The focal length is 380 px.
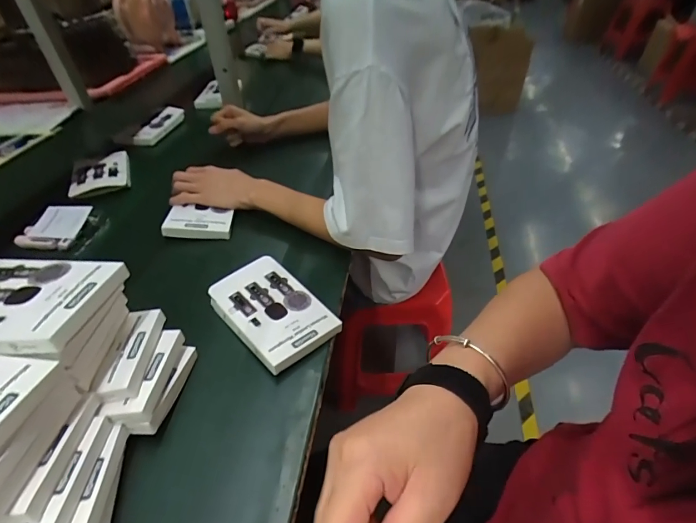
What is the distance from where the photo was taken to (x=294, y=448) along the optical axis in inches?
15.11

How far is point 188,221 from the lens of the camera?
60.7 cm

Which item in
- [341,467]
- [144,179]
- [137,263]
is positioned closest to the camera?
[341,467]

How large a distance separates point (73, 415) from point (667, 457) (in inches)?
17.28

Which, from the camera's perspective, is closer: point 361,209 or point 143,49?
point 361,209

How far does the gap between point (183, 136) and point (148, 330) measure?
0.698 meters

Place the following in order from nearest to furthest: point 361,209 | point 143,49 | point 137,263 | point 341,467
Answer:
point 341,467, point 361,209, point 137,263, point 143,49

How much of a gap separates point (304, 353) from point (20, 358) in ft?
0.848

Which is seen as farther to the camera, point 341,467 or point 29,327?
point 29,327

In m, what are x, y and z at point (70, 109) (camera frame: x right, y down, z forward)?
(-0.738, -0.404, 1.008)

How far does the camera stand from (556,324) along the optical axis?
34.0cm

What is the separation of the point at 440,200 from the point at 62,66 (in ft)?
3.204

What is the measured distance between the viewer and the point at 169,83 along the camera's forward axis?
4.420ft

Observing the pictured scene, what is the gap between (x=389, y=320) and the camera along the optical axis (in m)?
0.914

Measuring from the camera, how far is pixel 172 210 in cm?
62.9

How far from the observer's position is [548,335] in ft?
1.111

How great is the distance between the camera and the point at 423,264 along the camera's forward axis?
77.1 centimetres

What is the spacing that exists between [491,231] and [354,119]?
156.5cm

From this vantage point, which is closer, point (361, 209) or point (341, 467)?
point (341, 467)

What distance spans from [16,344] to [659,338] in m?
0.469

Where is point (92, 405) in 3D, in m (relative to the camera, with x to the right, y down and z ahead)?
(-0.237, 0.134, 0.352)

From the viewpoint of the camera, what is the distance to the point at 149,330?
1.345 ft

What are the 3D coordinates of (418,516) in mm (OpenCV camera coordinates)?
(36, 131, 195)
